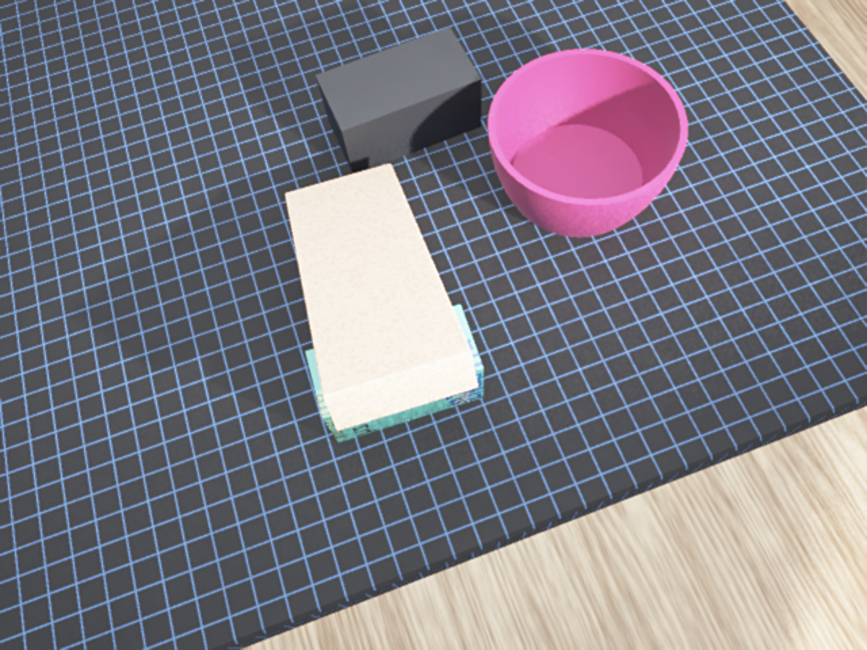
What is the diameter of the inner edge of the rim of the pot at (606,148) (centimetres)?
10.3 centimetres
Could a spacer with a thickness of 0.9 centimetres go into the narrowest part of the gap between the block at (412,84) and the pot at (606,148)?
Yes
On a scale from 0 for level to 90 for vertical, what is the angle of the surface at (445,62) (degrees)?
0°
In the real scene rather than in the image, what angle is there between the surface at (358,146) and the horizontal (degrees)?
90°
